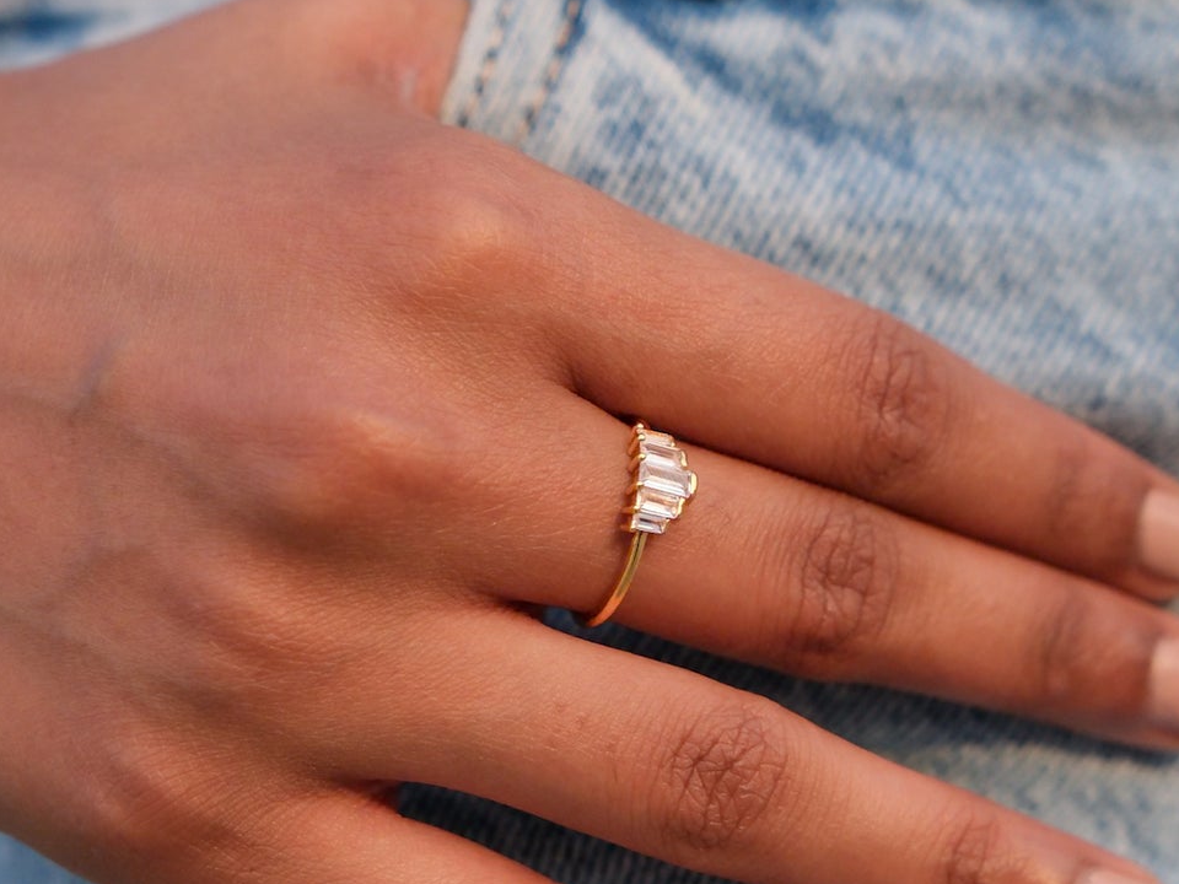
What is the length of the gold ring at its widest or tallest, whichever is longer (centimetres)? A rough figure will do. About 2 centimeters.
